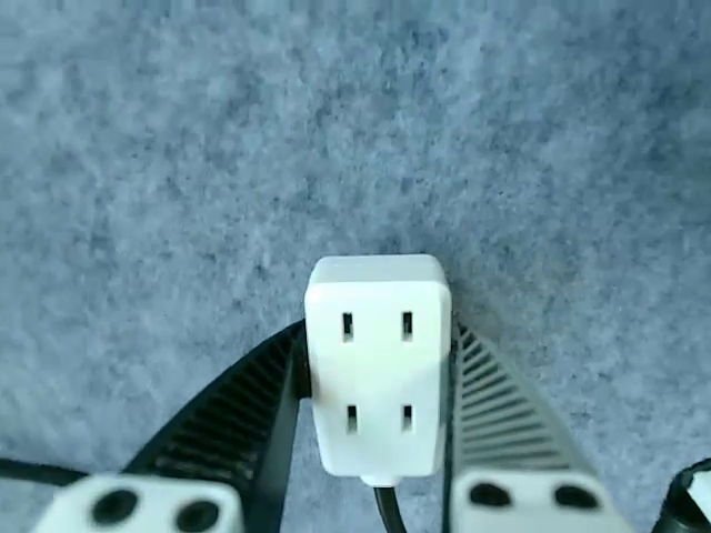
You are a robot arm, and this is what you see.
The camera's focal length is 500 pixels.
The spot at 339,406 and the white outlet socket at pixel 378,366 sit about 0.6 inches from each other.
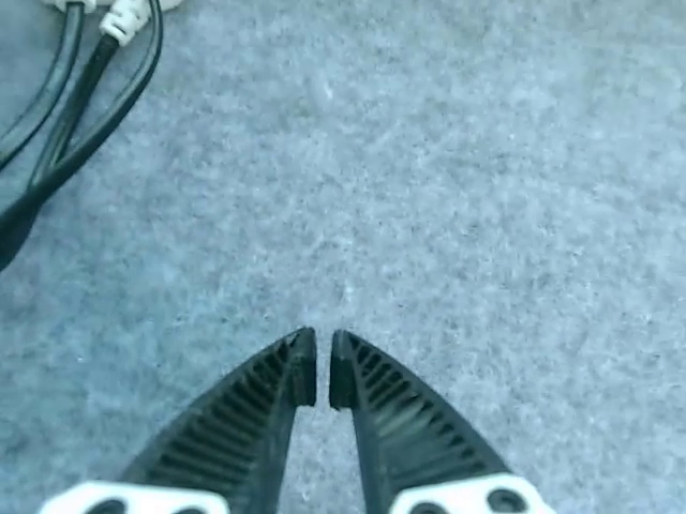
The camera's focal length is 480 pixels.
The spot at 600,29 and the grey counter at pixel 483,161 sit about 3.3 inches from each other.
